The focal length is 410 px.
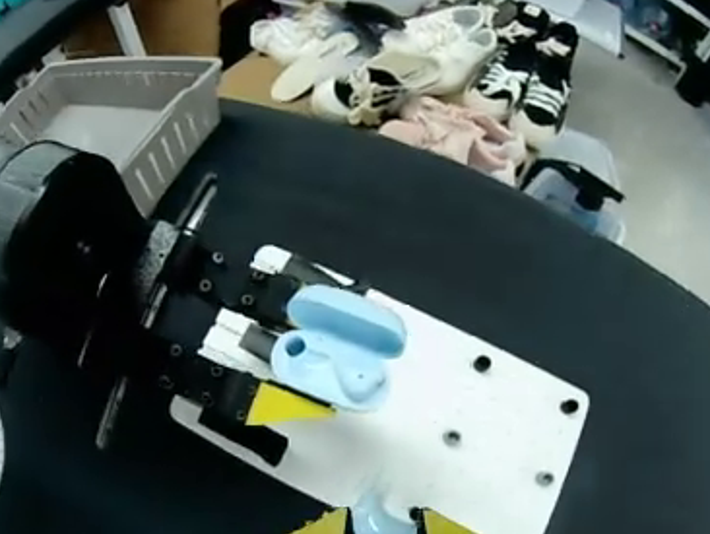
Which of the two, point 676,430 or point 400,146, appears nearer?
point 676,430

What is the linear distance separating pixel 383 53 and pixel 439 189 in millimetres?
437

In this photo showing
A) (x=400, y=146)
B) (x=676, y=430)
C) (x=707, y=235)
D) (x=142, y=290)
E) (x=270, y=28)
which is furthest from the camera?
(x=707, y=235)

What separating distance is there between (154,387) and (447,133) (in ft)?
2.007

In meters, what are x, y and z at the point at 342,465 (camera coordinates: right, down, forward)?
(-0.010, 0.136, 0.259)

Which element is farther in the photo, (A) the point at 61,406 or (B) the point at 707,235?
(B) the point at 707,235

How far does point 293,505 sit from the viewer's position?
252 millimetres

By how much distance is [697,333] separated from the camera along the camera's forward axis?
31.9 cm

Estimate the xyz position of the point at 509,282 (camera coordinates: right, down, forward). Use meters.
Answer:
(0.132, 0.010, 0.336)

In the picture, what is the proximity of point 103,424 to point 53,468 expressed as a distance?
0.213 meters

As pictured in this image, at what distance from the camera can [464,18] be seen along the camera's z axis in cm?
81.1

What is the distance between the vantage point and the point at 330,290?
159 mm

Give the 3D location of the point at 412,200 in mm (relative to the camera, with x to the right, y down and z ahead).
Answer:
(52, -62, 375)

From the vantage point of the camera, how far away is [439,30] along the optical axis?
785 millimetres

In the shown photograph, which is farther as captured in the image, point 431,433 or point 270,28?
point 270,28

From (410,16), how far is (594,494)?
1.121 metres

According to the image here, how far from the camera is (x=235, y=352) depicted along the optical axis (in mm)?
297

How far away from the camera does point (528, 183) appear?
1.118 m

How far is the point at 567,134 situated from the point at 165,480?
1.752 meters

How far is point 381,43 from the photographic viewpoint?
0.811 metres

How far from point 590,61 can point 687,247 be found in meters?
1.297

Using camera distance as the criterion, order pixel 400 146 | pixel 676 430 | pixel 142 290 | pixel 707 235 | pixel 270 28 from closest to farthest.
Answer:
pixel 142 290 → pixel 676 430 → pixel 400 146 → pixel 270 28 → pixel 707 235

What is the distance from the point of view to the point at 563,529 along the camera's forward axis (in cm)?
23.8
